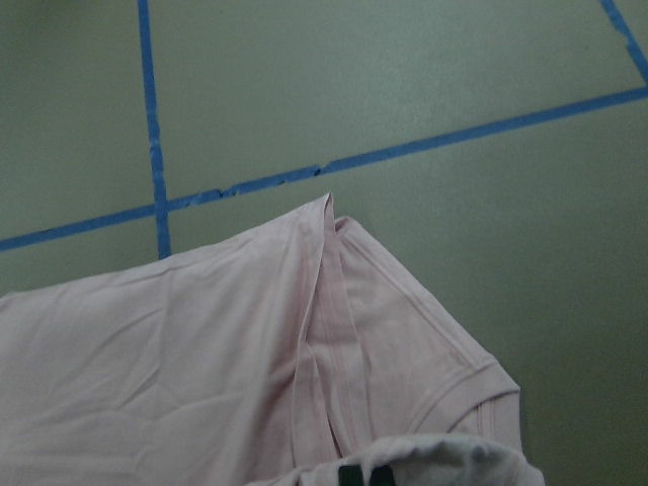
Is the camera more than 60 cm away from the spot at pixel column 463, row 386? No.
